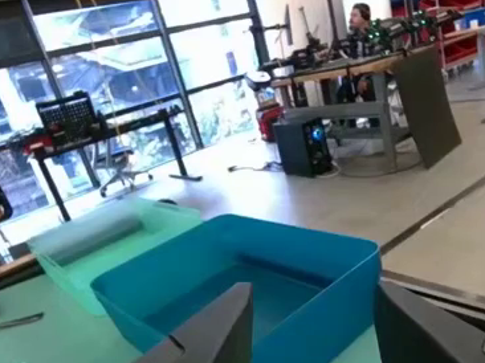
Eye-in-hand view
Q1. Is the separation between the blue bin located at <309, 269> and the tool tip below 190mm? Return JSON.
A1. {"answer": false}

